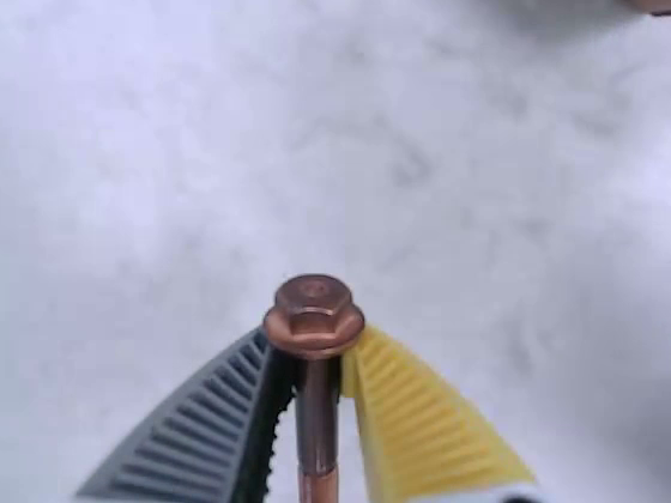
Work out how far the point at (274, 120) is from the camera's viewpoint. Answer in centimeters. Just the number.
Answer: 16.7
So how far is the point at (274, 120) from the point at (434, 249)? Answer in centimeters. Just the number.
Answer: 6.6
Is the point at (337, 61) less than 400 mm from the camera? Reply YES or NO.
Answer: YES
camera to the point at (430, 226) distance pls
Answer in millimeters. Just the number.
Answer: 175
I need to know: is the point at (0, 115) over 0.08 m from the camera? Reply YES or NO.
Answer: YES
